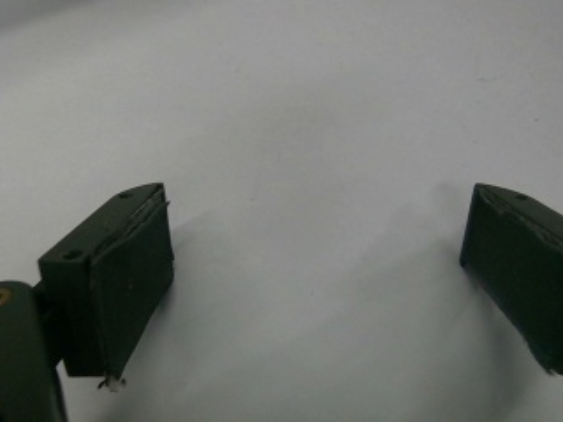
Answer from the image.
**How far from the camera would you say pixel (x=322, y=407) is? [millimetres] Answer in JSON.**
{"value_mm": 89}

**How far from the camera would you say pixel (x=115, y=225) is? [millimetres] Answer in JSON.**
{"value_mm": 73}

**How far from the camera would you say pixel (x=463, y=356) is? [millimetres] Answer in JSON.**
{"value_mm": 94}

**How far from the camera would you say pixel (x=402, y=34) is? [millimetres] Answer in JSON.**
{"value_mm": 143}

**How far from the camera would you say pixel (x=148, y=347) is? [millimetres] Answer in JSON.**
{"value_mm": 96}

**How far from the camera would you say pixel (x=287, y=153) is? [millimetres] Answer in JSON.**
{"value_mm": 120}

